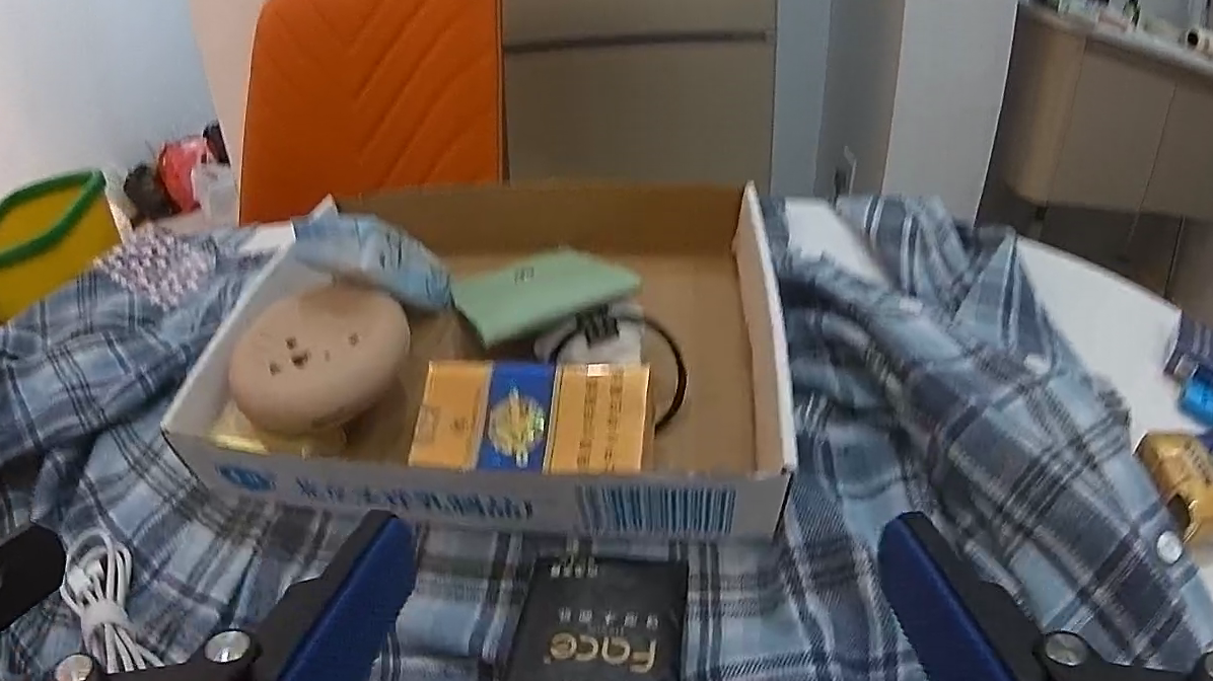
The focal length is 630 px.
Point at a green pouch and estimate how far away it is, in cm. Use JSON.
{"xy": [547, 294], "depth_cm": 26.2}
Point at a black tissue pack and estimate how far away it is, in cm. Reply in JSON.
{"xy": [592, 659], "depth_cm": 14.7}
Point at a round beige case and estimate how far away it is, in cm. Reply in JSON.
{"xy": [318, 360], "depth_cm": 22.1}
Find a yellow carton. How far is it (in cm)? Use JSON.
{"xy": [531, 418], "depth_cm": 21.3}
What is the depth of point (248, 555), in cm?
19.4
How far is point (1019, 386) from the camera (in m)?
0.216
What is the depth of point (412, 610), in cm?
17.7
